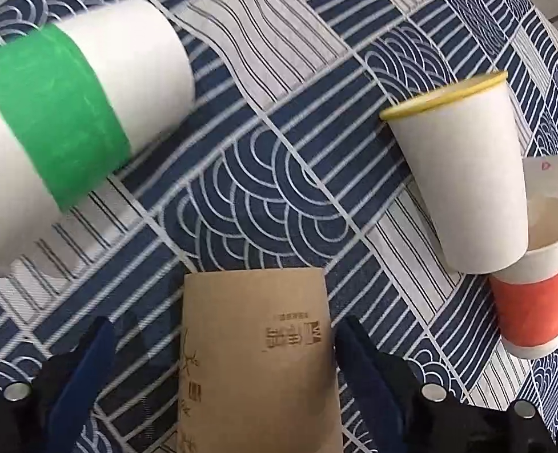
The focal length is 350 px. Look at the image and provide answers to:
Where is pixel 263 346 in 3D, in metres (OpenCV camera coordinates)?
(-0.004, 0.034, 0.097)

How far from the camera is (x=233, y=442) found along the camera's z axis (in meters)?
0.090

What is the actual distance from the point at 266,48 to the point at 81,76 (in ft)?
0.353

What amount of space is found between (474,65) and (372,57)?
0.379 feet

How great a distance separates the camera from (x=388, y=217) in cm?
18.0

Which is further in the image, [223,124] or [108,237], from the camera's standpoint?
[223,124]

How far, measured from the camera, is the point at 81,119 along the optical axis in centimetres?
8.2

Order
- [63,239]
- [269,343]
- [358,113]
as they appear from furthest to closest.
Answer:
[358,113], [63,239], [269,343]

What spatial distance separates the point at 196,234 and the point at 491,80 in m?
0.144

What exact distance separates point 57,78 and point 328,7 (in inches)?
6.52

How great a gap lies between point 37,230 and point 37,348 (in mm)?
62

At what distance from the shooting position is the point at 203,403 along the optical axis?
0.097 meters

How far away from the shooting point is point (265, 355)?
3.79 inches

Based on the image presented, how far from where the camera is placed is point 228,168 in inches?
5.91

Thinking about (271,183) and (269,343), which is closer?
(269,343)

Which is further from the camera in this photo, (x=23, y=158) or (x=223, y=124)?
(x=223, y=124)

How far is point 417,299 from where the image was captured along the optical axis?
0.608 feet

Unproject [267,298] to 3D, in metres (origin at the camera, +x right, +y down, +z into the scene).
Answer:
(-0.003, 0.021, 0.100)

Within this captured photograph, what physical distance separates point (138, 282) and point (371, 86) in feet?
0.521

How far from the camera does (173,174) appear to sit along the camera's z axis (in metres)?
0.141

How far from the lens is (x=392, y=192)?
0.182 meters

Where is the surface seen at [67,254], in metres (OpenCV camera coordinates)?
(-0.085, 0.011, 0.123)

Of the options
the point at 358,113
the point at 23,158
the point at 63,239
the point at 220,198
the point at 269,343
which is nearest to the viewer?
the point at 23,158
